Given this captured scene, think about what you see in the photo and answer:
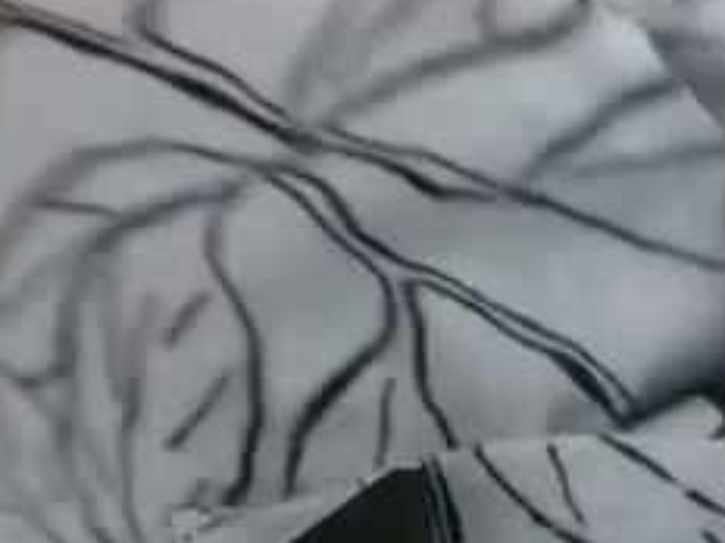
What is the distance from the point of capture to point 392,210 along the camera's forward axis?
0.127 meters

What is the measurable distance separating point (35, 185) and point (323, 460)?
59 mm

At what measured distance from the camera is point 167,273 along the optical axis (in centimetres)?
14.0

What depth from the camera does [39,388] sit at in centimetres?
15.3

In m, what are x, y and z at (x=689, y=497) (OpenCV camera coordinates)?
(0.034, 0.024, 0.100)

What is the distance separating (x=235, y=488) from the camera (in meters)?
0.133

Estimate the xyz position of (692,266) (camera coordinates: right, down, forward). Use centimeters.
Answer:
(4.0, -0.1, 11.9)

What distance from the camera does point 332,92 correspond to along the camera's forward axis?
133mm

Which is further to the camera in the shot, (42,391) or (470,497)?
(42,391)

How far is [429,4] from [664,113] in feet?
0.110

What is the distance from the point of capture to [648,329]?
0.116 m

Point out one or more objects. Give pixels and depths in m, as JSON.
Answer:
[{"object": "white patterned garment", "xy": [335, 248], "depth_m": 0.129}]

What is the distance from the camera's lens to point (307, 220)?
13.1 cm

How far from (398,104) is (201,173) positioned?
29 mm

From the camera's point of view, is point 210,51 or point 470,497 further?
point 210,51

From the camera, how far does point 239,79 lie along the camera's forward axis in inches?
5.48
